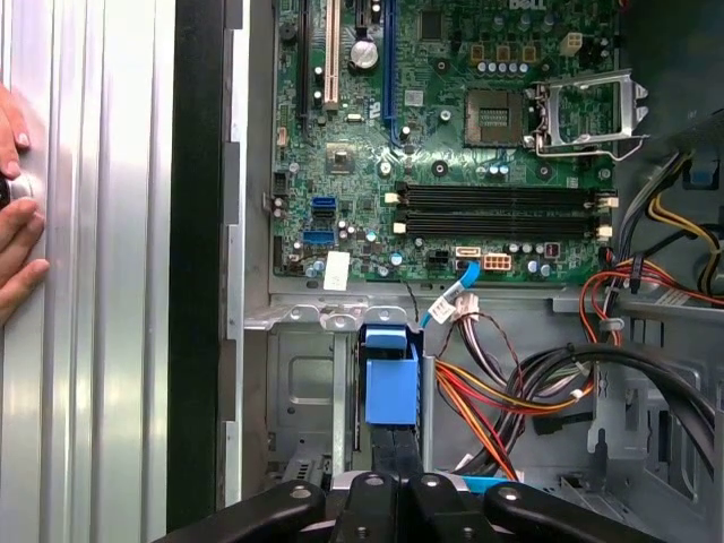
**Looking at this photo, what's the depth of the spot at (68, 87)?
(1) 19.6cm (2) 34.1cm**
(2)

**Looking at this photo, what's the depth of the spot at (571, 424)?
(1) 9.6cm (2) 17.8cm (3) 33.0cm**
(3)

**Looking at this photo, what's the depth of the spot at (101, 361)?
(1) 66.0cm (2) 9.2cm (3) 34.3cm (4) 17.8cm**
(3)

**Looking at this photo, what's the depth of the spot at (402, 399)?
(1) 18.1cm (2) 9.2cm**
(1)

